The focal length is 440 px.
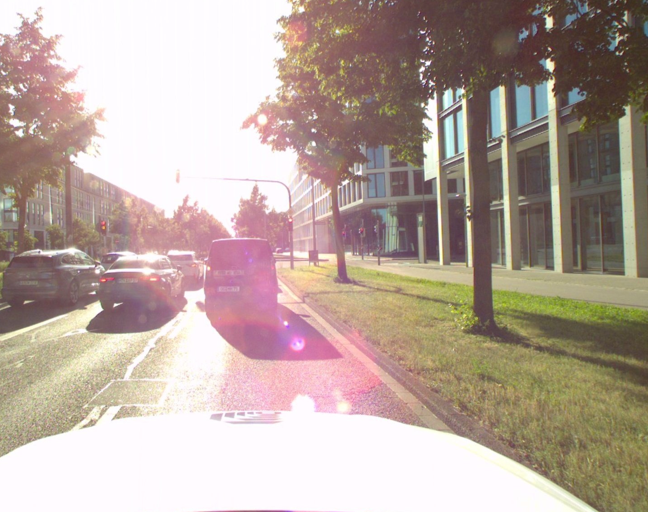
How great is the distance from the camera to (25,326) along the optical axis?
8.11 metres

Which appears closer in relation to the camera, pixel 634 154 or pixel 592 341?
pixel 592 341

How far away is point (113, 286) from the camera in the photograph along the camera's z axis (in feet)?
32.3

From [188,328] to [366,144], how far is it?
30.3 ft

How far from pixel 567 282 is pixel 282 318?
12625 mm

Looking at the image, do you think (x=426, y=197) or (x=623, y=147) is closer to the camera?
(x=623, y=147)

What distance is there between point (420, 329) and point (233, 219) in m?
66.2

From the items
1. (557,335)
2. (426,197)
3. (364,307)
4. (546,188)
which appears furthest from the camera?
(426,197)

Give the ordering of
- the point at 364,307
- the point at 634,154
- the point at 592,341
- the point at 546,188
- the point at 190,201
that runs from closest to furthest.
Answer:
the point at 592,341 < the point at 364,307 < the point at 634,154 < the point at 546,188 < the point at 190,201

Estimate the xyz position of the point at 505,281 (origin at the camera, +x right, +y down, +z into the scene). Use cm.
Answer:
(692, 98, 1920)

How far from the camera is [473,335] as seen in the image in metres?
7.27

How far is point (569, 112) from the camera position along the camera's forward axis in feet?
24.2

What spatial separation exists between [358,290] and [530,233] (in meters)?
17.4

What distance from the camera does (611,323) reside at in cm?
848

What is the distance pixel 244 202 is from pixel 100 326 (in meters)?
63.1

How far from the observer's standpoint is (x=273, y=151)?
15645 millimetres

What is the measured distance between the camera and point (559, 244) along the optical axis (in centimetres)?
2253

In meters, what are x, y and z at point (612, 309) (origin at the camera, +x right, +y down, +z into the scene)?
(5.75, 1.09, 10.42)

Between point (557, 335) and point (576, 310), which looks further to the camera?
point (576, 310)

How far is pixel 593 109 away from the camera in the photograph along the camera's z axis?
7237 mm

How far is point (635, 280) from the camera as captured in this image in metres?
17.3

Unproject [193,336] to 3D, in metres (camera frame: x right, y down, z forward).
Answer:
(-2.32, 1.38, 7.37)

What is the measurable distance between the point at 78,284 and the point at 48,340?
5.41 metres
